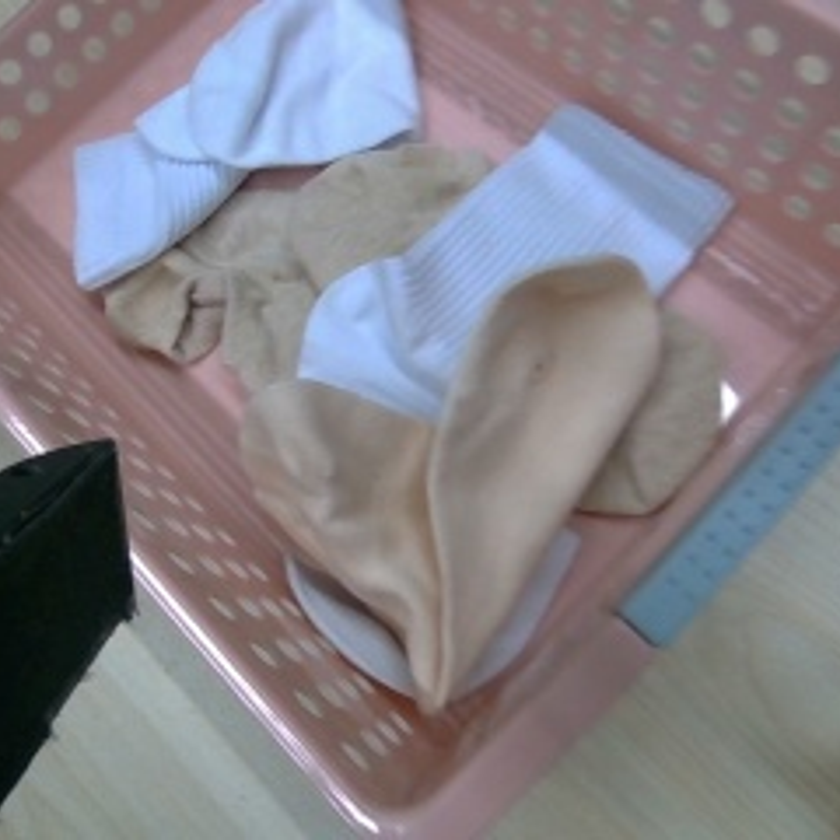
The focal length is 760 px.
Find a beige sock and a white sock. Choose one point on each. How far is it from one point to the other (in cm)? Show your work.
Beige sock: pixel (425, 512), depth: about 20.2 cm
White sock: pixel (299, 96), depth: about 27.6 cm
Offset in the image plane: about 15.0 cm
Depth offset = 27.6 - 20.2 = 7.4 cm
Distance = sqrt(offset in the image plane^2 + depth offset^2) = sqrt(15.0^2 + 7.4^2) = 16.7 cm
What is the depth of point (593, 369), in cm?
22.1
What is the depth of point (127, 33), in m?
0.294
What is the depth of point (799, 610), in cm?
22.1
